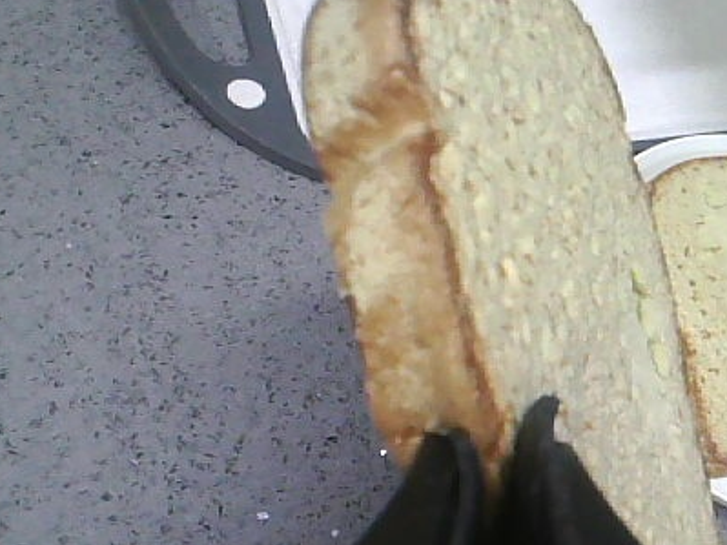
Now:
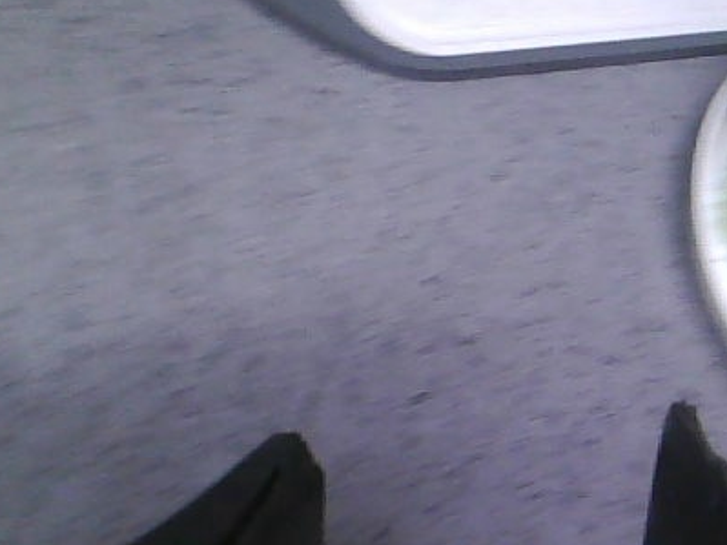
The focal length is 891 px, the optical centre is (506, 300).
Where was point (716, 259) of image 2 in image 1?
hidden
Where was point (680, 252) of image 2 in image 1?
hidden
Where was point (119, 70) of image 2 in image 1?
[122, 187]
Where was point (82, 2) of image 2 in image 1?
[96, 139]
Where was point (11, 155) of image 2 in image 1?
[36, 252]
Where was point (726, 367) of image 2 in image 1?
hidden
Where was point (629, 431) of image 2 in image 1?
hidden
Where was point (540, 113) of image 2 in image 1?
hidden
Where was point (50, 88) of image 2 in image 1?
[68, 202]
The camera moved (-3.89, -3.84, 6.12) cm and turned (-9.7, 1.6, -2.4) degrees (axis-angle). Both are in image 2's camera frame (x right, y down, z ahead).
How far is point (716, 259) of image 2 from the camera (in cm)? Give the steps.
In image 1: hidden, so can't triangulate
Depth by eye ~ 29.7 cm
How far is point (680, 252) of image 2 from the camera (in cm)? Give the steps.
In image 1: hidden, so can't triangulate
Depth by eye ~ 30.6 cm
